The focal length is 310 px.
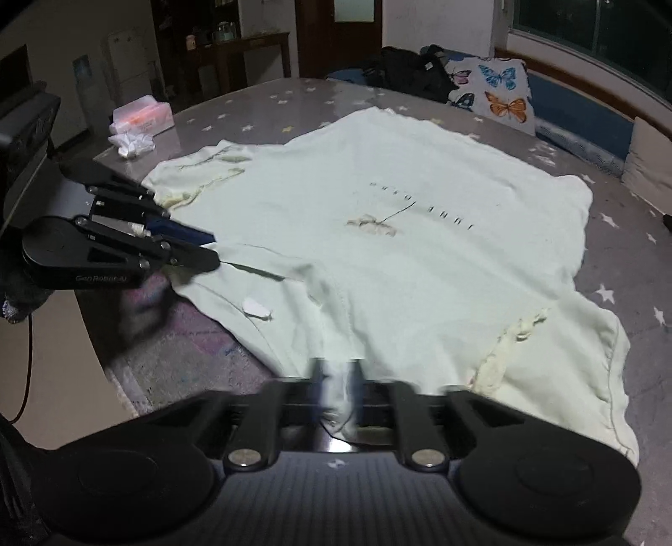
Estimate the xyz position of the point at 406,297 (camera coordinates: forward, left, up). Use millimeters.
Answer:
(199, -46, -3)

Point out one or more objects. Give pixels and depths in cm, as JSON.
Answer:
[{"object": "T-shirt", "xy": [420, 260], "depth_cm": 22.5}, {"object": "tissue box", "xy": [143, 115], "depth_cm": 44.0}]

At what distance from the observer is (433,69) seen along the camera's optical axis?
50.14 inches

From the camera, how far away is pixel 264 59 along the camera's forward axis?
93.16 inches

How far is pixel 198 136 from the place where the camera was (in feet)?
1.45

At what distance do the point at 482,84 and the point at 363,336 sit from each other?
1.65m

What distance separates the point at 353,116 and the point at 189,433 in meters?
0.48

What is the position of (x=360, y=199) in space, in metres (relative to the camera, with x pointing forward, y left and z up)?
(0.285, -0.023, 0.087)

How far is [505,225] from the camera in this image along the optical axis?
0.26 metres

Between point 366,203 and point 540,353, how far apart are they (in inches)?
7.71

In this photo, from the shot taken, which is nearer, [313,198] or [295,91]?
[313,198]

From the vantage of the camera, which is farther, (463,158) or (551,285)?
(463,158)

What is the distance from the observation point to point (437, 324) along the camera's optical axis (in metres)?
0.18

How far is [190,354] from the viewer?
0.18 m

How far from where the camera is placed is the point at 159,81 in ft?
10.62

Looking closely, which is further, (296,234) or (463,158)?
(463,158)

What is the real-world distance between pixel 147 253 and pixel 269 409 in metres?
0.14

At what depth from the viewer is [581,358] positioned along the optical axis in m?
0.15
